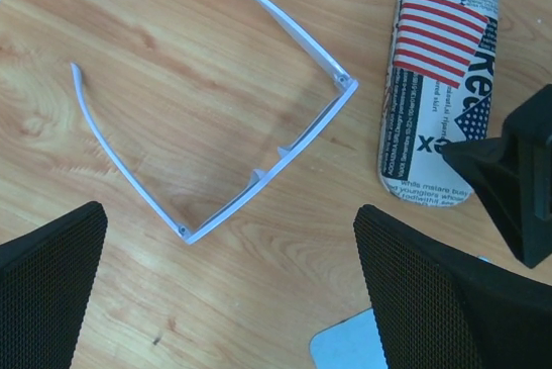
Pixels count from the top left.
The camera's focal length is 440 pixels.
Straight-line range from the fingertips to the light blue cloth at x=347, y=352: 20.0 cm.
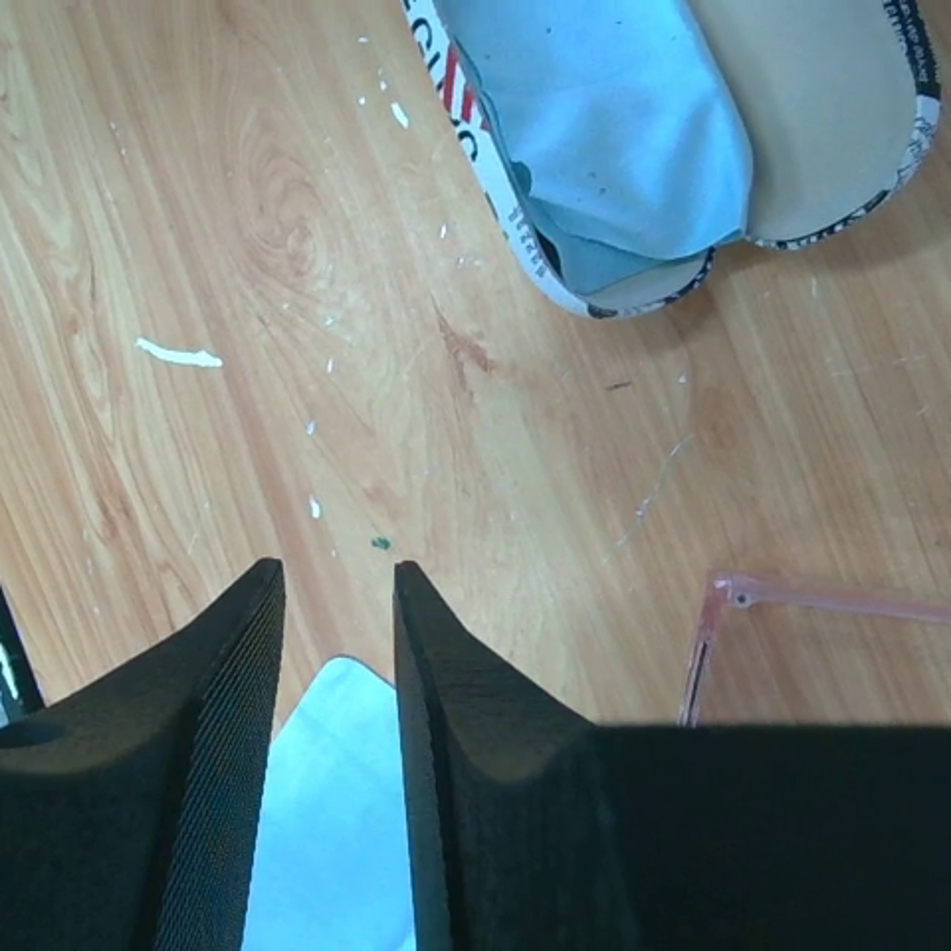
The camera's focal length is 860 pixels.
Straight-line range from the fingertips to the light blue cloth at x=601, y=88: 15.0 cm.
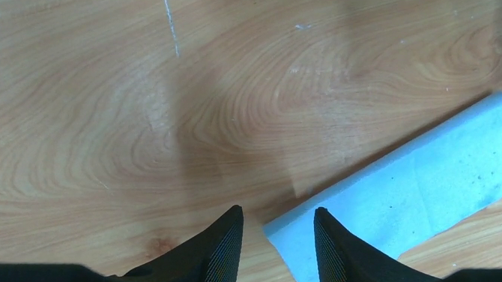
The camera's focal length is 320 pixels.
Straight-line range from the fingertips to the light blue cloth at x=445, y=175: 10.1 cm.
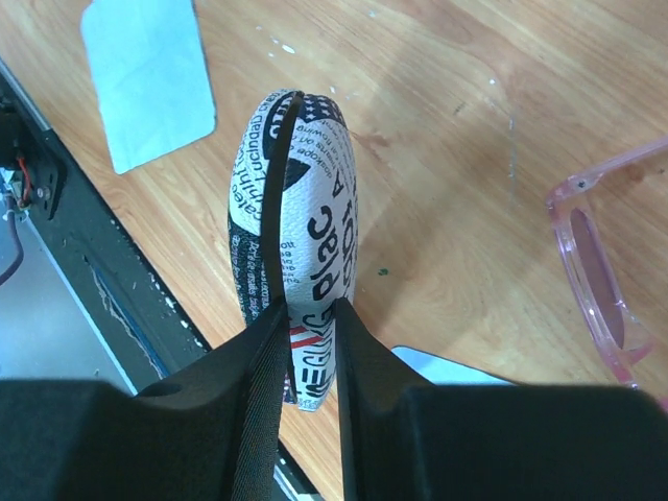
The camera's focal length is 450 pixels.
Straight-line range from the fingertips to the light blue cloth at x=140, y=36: 28.1 cm.
